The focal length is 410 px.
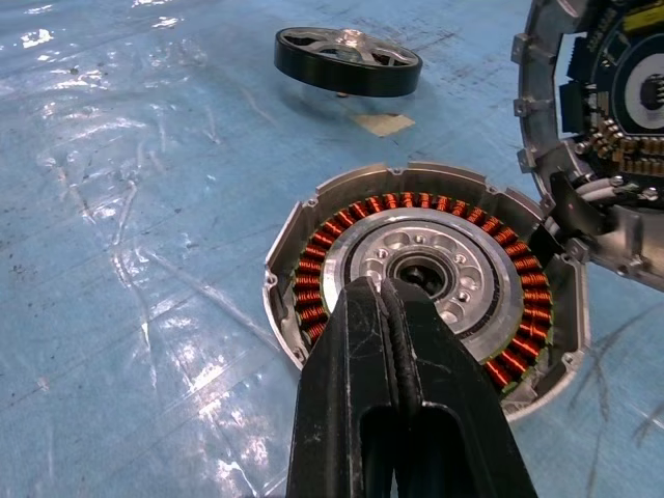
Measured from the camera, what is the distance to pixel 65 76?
272 millimetres

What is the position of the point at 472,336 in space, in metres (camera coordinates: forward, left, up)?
(0.114, -0.040, -0.023)

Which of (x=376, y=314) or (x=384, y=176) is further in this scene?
(x=384, y=176)

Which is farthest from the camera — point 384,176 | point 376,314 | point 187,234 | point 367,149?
point 367,149

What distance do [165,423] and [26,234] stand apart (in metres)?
0.12

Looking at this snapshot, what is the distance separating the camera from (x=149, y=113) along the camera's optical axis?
239 millimetres

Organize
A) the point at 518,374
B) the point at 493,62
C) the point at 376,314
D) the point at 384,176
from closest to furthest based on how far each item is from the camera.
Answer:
the point at 376,314, the point at 518,374, the point at 384,176, the point at 493,62

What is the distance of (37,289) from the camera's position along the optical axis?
161mm

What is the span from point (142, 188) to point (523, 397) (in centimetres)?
18.2

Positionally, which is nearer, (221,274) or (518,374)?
(518,374)

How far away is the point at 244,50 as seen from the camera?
28.8 cm

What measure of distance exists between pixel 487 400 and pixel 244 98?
233 mm

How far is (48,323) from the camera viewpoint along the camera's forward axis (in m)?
0.15

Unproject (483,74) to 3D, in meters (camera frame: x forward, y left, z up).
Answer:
(0.258, -0.098, 0.114)

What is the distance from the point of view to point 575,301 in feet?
0.38

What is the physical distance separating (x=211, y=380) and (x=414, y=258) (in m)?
0.08

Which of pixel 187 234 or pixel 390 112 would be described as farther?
pixel 390 112

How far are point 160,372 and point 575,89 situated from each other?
0.507ft

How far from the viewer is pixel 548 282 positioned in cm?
13.2

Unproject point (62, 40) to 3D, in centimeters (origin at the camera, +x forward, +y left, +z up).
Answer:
(30.9, 20.5, 16.3)

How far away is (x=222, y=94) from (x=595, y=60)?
8.01 inches

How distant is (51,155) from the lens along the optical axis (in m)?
0.22

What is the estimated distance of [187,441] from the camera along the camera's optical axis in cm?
12.5
